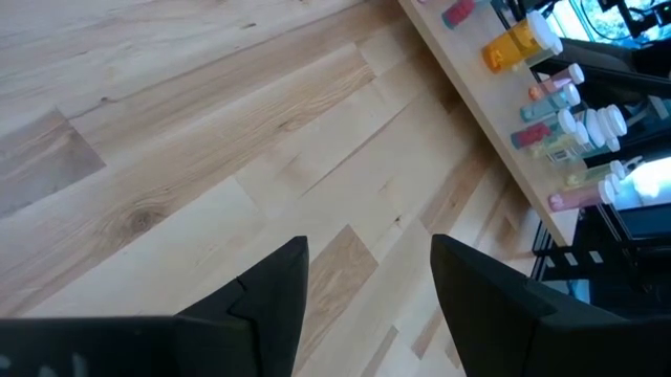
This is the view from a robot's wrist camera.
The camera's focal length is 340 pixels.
end effector lateral offset to the white cap seen at (543, 35): Right: 22 cm
axial distance tip to the white cap seen at (543, 35): 33 cm
Image up/down needed from the gripper's centerline for the white cap seen at (543, 35): Up
